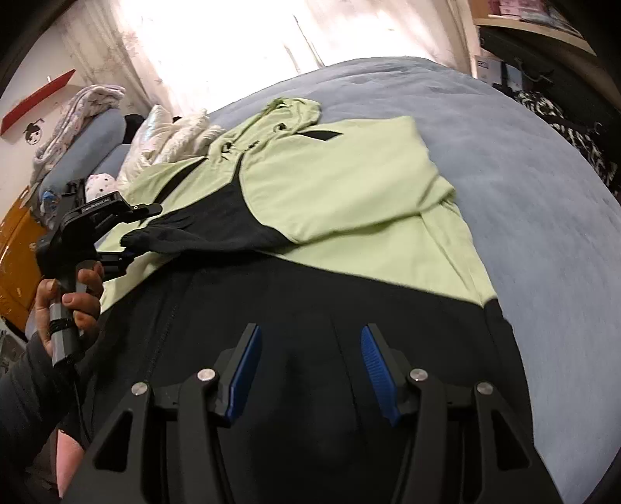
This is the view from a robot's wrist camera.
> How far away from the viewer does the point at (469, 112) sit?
28.2 cm
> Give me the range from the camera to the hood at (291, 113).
47.2 cm
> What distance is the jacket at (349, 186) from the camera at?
23.4 cm
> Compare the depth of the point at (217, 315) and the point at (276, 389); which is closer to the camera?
the point at (276, 389)
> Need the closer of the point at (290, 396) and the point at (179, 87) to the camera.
the point at (290, 396)
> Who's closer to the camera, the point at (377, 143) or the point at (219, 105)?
the point at (377, 143)
